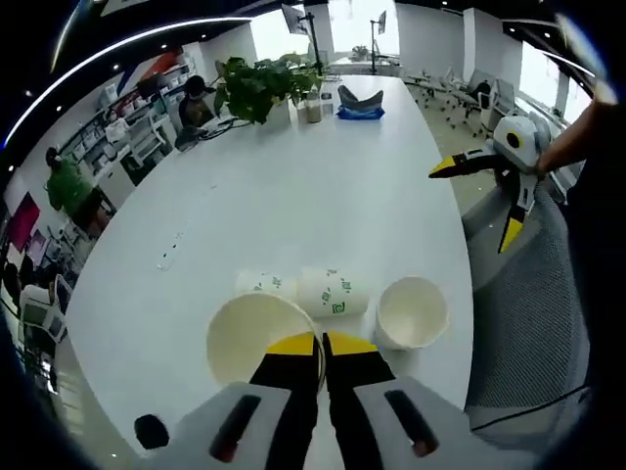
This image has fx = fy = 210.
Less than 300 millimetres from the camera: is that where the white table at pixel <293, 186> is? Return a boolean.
False
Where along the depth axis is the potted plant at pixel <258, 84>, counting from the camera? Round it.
Approximately 50 centimetres.
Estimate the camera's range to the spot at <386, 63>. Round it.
Approximately 223 centimetres.
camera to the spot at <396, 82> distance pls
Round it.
Approximately 117 centimetres.
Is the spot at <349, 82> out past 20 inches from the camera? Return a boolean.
True
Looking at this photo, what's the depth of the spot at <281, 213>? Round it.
Approximately 41 centimetres.
